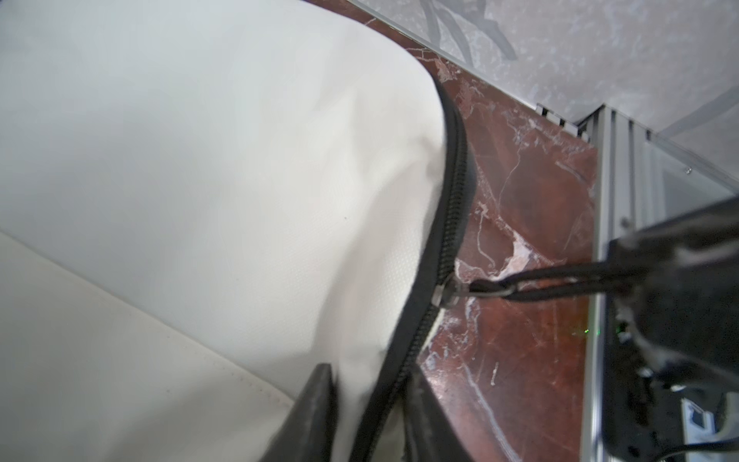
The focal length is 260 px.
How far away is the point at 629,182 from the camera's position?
341 millimetres

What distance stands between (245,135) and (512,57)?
432mm

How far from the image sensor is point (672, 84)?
34.0 centimetres

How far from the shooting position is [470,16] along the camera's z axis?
374mm

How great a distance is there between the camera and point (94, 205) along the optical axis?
0.112 metres

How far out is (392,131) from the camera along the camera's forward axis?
11.1 centimetres

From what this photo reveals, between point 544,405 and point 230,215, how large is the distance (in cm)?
27.4

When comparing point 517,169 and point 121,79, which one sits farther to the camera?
point 517,169

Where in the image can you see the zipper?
[454, 199]

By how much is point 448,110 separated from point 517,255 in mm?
213

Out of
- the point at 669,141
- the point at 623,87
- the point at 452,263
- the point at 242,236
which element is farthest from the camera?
the point at 669,141

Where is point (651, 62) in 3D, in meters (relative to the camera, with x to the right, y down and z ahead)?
(0.365, -0.201, 0.332)

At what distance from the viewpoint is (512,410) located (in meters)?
0.210

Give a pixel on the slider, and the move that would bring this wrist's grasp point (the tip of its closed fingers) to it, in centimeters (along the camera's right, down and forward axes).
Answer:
[445,294], offset (2.5, -3.1, -1.4)

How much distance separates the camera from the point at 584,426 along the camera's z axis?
0.716 ft

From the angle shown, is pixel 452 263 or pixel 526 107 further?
pixel 526 107

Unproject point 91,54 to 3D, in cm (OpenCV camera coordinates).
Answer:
(-14.3, -8.5, 13.4)

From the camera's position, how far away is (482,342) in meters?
0.224

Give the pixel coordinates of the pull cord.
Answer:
(559, 279)
